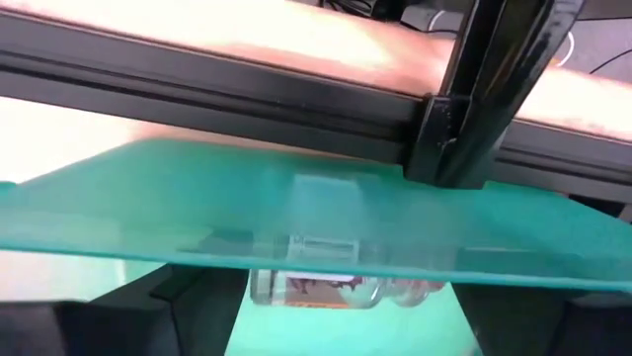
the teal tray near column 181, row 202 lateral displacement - left: 39 millimeters
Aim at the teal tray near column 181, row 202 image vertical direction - up
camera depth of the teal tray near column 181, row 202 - 67 millimeters
